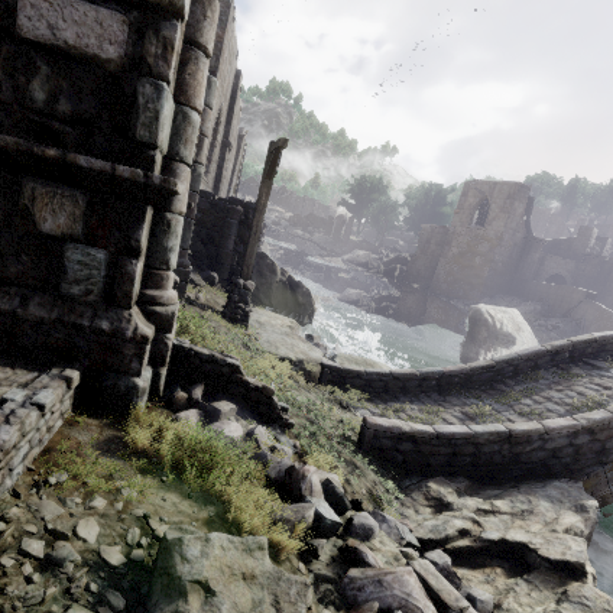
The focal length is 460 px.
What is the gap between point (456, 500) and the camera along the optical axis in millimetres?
7973

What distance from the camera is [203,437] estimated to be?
548 cm

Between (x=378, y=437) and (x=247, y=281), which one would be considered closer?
(x=378, y=437)

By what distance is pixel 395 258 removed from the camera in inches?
2360

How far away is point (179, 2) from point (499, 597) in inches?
302

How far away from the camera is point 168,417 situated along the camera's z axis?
587 cm

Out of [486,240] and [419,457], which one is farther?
[486,240]

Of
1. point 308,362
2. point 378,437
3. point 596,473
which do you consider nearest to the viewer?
point 378,437

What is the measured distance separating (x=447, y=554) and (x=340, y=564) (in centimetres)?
273

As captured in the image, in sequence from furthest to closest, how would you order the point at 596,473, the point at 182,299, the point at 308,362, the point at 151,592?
the point at 308,362, the point at 182,299, the point at 596,473, the point at 151,592

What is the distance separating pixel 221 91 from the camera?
2037cm

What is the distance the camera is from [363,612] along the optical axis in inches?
162

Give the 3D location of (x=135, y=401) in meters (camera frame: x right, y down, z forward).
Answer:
(-2.08, 1.16, 5.31)

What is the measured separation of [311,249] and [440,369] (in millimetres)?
63227

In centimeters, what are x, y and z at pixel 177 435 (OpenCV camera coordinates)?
(-156, 157, 529)

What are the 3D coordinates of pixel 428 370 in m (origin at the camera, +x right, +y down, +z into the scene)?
(3.23, 1.82, 12.78)

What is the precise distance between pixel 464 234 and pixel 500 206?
4.13 metres

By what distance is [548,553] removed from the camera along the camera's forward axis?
20.9ft

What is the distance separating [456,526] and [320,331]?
14.9 meters

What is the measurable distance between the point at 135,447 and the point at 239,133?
32555mm

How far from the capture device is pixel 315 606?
160 inches

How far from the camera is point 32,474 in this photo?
3.73m

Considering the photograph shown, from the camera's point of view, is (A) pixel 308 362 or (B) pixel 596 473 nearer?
(B) pixel 596 473
